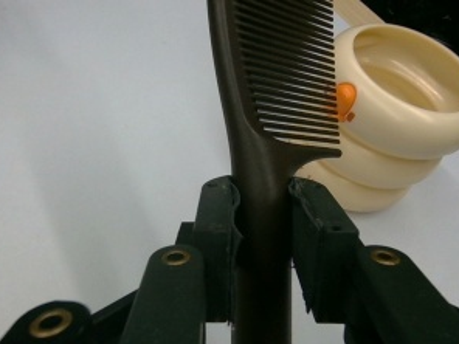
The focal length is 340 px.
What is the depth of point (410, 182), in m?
0.215
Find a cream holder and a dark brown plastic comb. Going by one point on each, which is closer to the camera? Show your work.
Cream holder: pixel (388, 120), depth ≈ 17.8 cm
Dark brown plastic comb: pixel (272, 34), depth ≈ 11.2 cm
Depths: 11.2 < 17.8
Closer: dark brown plastic comb
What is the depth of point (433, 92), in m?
0.233
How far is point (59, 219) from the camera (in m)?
0.211
